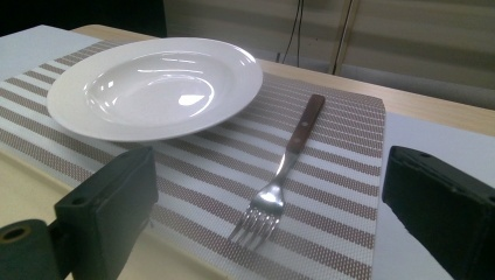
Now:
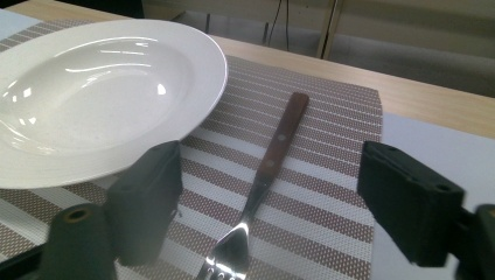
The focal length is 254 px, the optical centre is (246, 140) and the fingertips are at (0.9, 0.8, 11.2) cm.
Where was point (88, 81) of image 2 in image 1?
[152, 80]
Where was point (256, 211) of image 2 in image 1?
[287, 173]
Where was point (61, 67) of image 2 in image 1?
[135, 68]
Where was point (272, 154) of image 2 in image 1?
[298, 134]
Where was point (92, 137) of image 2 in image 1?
[155, 119]
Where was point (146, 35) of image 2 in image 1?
[197, 49]
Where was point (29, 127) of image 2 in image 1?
[112, 109]
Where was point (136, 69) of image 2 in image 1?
[188, 74]
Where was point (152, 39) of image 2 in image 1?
[202, 52]
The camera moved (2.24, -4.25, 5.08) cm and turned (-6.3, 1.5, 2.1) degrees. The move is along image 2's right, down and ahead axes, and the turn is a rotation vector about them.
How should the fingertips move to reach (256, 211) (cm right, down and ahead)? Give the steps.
Match in image 1: (287, 173)
Lens distortion: small
With the camera's turn undone = (287, 173) rotated by (6.3, -1.5, -2.1) degrees = (281, 143)
Shift in y = 143 − 211 = -68 px
Pixels from centre = 143 − 140 = 3 px
Depth = (focal length × move down − pixels from centre × move ahead) ÷ shift = (254 × (-4.25) − 3 × 5.08) ÷ (-68) = (-1079.5 − 15.24) ÷ (-68) = -1094.74 ÷ (-68) = 16.1 cm
Right of the camera = (x − centre x) × depth ÷ focal length = (256 − 246) × 16.1 ÷ 254 = 0.6 cm
Down from the camera = (y − centre y) × depth ÷ focal length = (211 − 140) × 16.1 ÷ 254 = 4.5 cm
From the fingertips = (right, down, depth) − fingertips = (0.6, 4.5, 16.1) − (0.9, 0.8, 11.2) = (-0.3, 3.7, 4.9) cm
Between the fingers? no
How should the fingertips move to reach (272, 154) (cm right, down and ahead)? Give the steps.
Match in image 1: (298, 134)
Lens distortion: small
With the camera's turn undone = (298, 134) rotated by (6.3, -1.5, -2.1) degrees = (291, 104)
Shift in y = 104 − 154 = -50 px
Pixels from centre = 104 − 140 = -36 px
Depth = (focal length × move down − pixels from centre × move ahead) ÷ shift = (254 × (-4.25) − (-36) × 5.08) ÷ (-50) = (-1079.5 − (-182.88)) ÷ (-50) = -896.62 ÷ (-50) = 17.9 cm
Right of the camera = (x − centre x) × depth ÷ focal length = (272 − 246) × 17.9 ÷ 254 = 1.8 cm
Down from the camera = (y − centre y) × depth ÷ focal length = (154 − 140) × 17.9 ÷ 254 = 1.0 cm
From the fingertips = (right, down, depth) − fingertips = (1.8, 1.0, 17.9) − (0.9, 0.8, 11.2) = (0.9, 0.2, 6.7) cm
Between the fingers? no
